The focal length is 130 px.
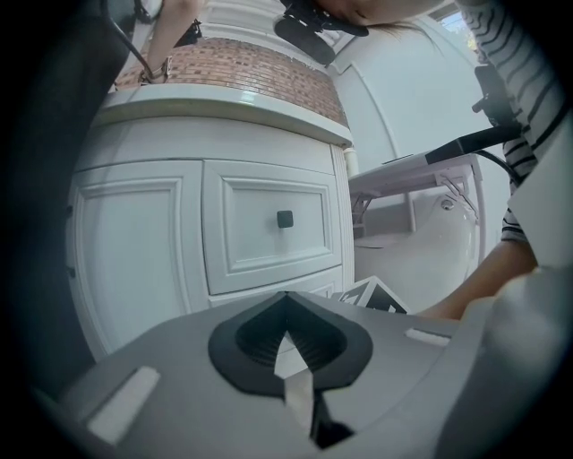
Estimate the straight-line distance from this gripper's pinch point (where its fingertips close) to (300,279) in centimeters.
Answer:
14.9

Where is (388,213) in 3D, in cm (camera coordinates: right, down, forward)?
(77.2, -11.8, 89.6)

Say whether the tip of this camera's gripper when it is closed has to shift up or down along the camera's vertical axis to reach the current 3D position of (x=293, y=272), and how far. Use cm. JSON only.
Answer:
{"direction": "down", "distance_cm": 2.7}

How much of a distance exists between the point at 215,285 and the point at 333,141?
0.402 m

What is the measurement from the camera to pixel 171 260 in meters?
0.156

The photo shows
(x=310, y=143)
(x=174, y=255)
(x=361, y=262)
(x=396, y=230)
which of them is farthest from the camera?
(x=396, y=230)

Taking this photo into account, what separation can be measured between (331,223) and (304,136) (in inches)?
8.31

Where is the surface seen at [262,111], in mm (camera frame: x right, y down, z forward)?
(-44, -213, 198)

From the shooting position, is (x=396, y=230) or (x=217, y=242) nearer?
(x=217, y=242)

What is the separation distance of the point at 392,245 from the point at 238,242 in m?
0.658

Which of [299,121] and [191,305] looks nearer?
[191,305]

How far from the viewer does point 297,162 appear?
26.4cm

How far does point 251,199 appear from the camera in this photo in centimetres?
21.9

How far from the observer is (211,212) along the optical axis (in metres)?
0.188

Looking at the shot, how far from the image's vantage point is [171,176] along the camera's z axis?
0.158 m

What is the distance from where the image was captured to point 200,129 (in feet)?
0.570

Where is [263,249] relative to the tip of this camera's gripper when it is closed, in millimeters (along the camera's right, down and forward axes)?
(-48, -19, 117)

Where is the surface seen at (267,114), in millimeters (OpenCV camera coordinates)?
(-37, -214, 206)

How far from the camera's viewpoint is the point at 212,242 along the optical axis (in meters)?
0.186

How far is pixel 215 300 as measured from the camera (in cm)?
17.8

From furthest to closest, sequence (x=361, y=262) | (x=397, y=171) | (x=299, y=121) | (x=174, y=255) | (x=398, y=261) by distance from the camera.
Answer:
(x=361, y=262) → (x=398, y=261) → (x=397, y=171) → (x=299, y=121) → (x=174, y=255)

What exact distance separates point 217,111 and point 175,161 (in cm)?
11.4

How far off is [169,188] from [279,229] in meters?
0.190

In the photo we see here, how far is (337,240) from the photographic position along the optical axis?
0.308m

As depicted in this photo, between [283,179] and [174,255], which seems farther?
[283,179]

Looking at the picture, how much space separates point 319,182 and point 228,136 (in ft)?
0.666

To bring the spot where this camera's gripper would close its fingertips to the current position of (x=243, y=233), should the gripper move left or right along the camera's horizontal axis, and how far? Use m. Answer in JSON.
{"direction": "left", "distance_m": 0.078}
